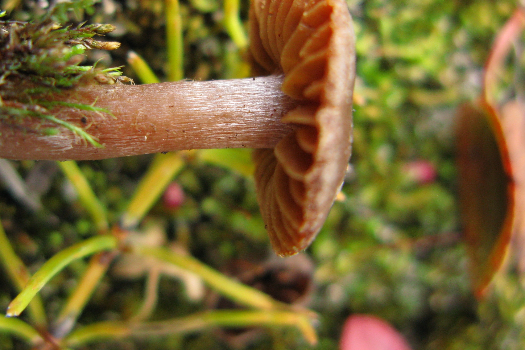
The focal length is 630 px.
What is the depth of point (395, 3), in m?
0.078
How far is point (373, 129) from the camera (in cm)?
7.8
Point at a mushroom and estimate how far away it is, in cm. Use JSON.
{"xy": [226, 110], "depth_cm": 5.5}
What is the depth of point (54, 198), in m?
0.072
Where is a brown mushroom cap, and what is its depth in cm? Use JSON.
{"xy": [321, 92], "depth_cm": 4.6}
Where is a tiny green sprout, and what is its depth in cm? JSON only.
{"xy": [81, 3], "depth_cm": 5.1}
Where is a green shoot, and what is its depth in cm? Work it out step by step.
Pixel: (194, 326)
Edges: (66, 339), (308, 319)
Size in the image = √((308 - 66)² + (339 - 319)²) = 243 px
True size ≈ 2.6 cm
Distance from the camera = focal length · true size / size in the image = 630 · 2.6 / 243 = 6.7 cm
